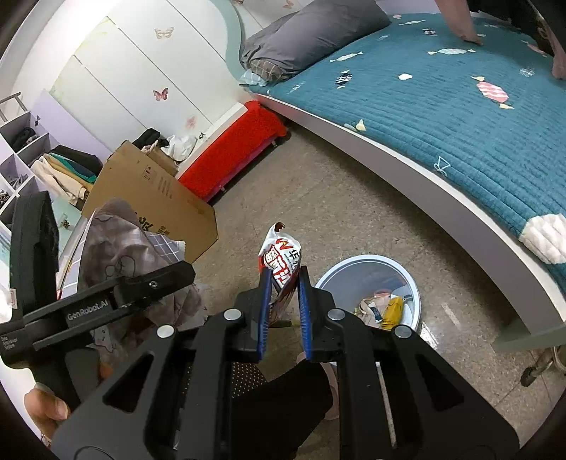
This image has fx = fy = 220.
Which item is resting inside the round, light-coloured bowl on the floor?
A crumpled yellowish wrapper is in the bowl.
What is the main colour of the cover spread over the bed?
The bed cover is mainly teal blue.
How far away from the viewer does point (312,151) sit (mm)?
1248
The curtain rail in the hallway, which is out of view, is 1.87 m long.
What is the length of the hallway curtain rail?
1.87 m
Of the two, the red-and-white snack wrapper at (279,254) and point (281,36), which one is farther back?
point (281,36)
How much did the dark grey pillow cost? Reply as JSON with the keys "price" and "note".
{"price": null, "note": "The photo can't show what the pillow cost."}
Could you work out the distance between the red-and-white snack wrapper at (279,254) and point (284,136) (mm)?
1568
